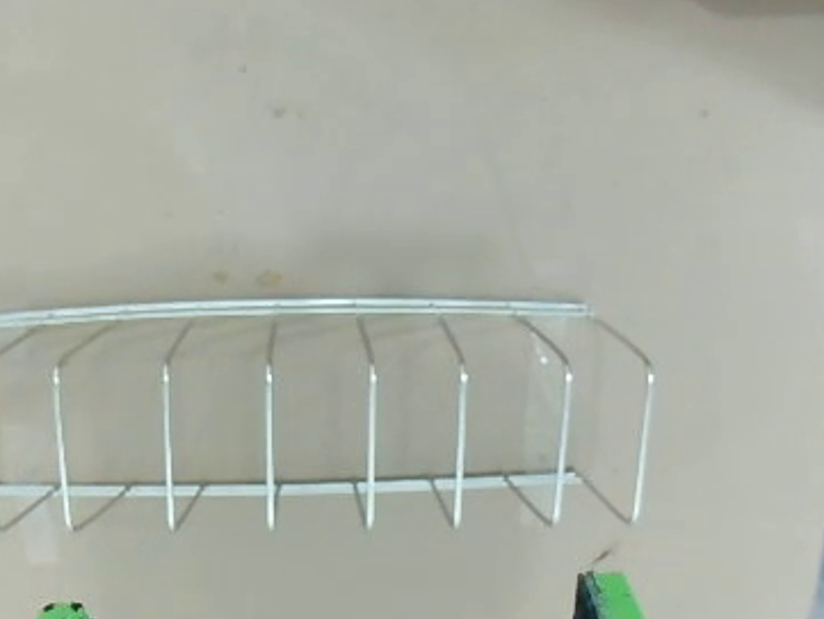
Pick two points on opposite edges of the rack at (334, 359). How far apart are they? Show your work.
Physical span ~ 11.2 cm
Edge pixels: (272, 300), (273, 527)
Span in the image = sqrt((273 - 272)**2 + (527 - 300)**2) = 227 px
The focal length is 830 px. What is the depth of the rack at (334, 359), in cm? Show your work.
Depth = focal length * physical span / span in the image = 830 * 11.2 / 227 = 41.0 cm
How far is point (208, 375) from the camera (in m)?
0.395
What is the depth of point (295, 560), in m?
0.421
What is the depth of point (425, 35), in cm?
35.9
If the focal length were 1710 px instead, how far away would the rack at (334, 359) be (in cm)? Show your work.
Depth = focal length * physical span / span in the image = 1710 * 11.2 / 227 = 84.4 cm
